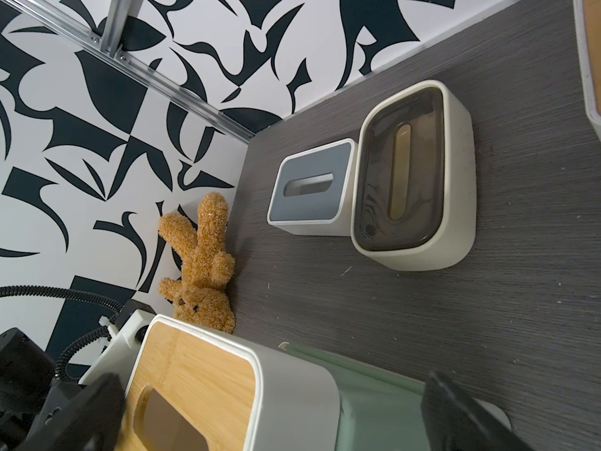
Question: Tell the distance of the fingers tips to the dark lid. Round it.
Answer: 31 cm.

